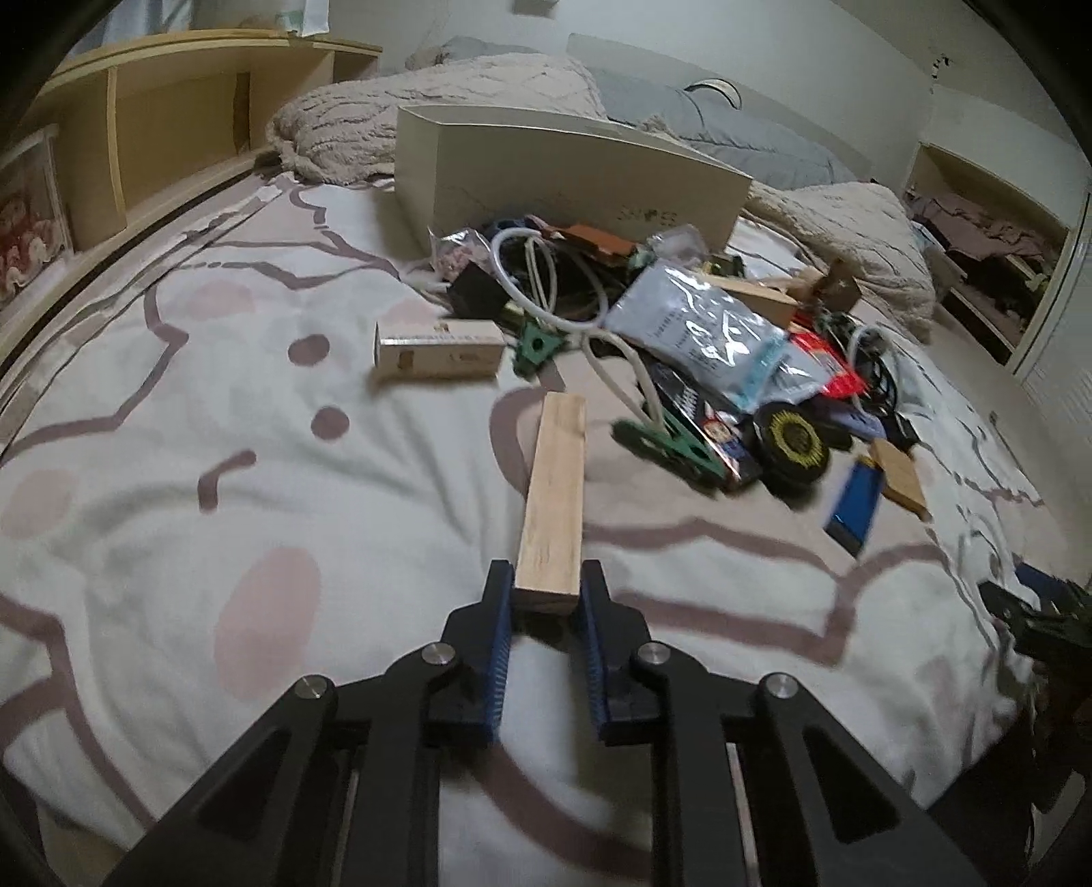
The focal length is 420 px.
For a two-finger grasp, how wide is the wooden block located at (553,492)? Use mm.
~18 millimeters
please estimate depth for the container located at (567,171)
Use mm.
~249 millimeters
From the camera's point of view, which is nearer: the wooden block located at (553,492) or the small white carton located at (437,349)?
the wooden block
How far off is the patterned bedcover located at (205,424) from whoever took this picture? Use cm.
~12.6 centimeters
